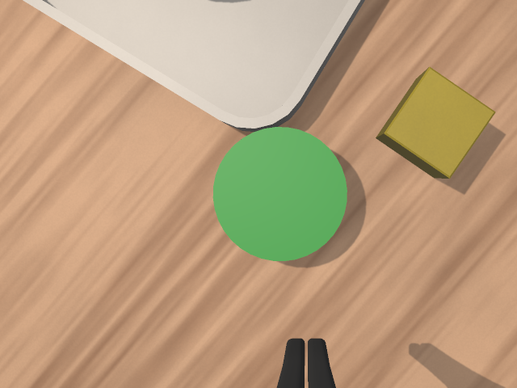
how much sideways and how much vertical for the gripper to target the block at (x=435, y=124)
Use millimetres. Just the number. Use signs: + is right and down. (50, -59)
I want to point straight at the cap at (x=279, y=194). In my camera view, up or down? up
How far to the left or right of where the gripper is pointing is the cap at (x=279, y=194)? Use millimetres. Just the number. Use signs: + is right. -10
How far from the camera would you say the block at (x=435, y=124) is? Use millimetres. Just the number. 227
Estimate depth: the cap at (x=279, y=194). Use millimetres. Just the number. 235
